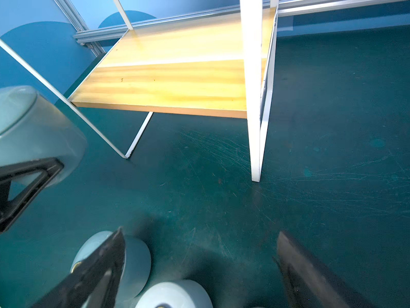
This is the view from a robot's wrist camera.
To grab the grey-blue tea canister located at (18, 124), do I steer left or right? Left for the grey-blue tea canister located at (18, 124).
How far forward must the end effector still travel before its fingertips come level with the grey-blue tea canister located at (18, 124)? I'd say 8.4 centimeters.
